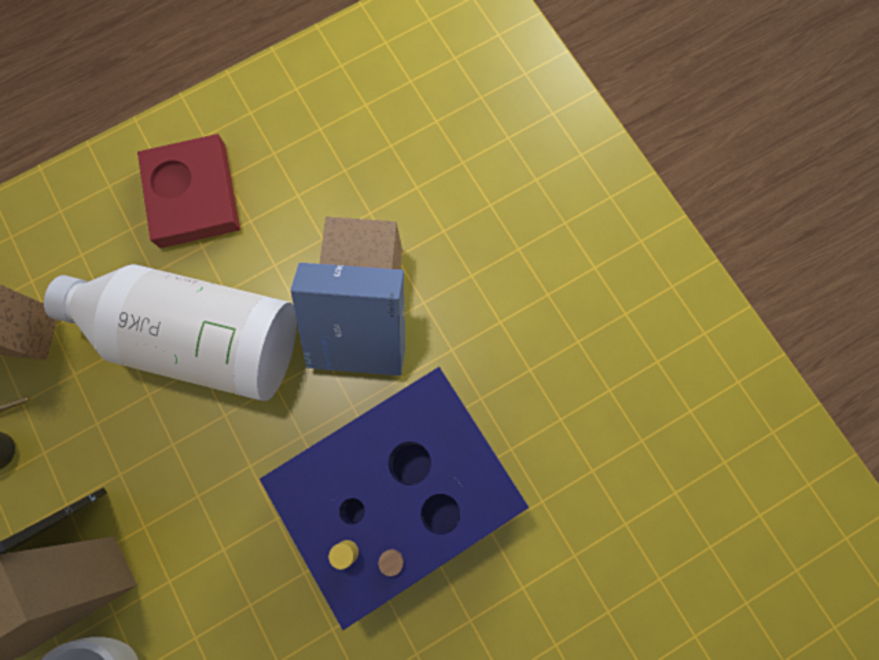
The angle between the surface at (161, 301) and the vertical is 75°.
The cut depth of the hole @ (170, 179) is 0.6 cm.
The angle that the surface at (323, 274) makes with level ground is 28°.
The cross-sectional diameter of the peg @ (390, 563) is 1.4 cm.
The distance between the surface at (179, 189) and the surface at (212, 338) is 14.5 cm.
